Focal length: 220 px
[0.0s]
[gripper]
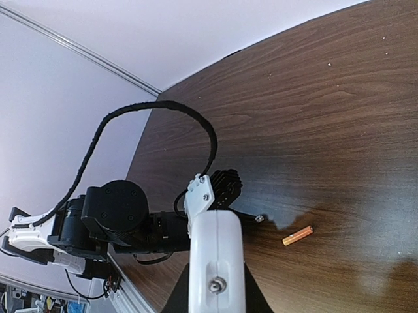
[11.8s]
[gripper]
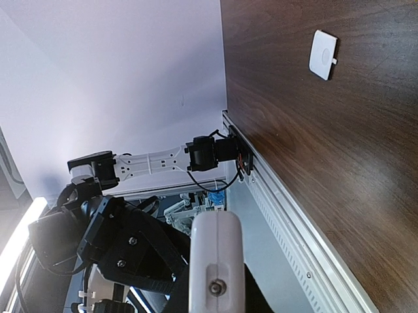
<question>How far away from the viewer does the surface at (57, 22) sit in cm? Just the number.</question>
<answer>52.5</answer>
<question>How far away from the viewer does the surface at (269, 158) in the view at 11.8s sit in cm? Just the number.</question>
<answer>41.9</answer>
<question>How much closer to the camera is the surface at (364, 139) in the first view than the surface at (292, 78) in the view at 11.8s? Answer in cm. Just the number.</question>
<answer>3.9</answer>
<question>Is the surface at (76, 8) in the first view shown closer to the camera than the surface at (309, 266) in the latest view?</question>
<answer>no</answer>
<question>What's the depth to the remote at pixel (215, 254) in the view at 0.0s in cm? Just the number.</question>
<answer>6.0</answer>
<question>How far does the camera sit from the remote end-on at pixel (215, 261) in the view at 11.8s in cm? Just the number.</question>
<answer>5.7</answer>
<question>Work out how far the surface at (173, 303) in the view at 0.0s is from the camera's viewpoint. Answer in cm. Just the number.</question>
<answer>6.5</answer>
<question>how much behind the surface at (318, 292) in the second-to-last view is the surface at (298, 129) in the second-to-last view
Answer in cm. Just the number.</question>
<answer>12.4</answer>
